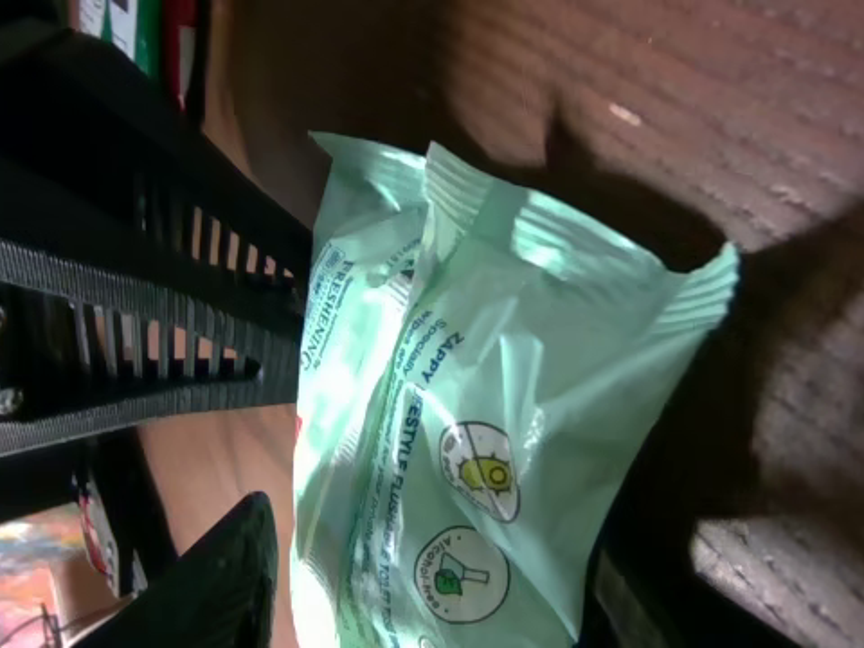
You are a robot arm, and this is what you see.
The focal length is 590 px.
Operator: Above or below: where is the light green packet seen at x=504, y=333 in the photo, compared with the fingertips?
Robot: The light green packet seen at x=504, y=333 appears above the fingertips in the photo.
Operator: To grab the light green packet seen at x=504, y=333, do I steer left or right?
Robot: Right, no doubt.
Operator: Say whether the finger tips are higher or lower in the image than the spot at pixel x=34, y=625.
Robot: The finger tips are higher in the image.
